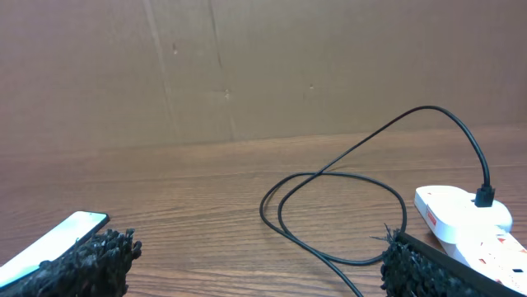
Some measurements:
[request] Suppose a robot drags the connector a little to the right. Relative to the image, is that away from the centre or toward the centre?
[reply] away from the centre
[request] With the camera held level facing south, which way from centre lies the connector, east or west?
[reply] west
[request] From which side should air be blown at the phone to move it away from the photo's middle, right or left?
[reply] right
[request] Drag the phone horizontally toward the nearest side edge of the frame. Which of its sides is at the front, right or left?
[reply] left
